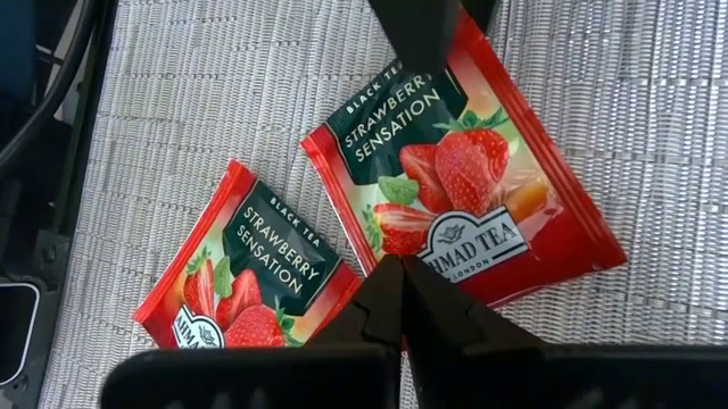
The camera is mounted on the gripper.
How far from the camera would you say pixel (711, 181) is (cm)? Answer in a sentence. It's roughly 10 centimetres from the lens.
What's the range from the camera to pixel (615, 238) (cm)? Tell me briefly. 11 centimetres.
Quick one: depth of pixel (440, 214) (cm)? Tell me briefly. Estimated at 12 centimetres.
Compute the depth of pixel (607, 157) in camera coordinates. I need it in cm. Tell me briefly. About 11 centimetres from the camera.
Given 17 centimetres, is pixel (453, 263) nearer the camera than that? yes
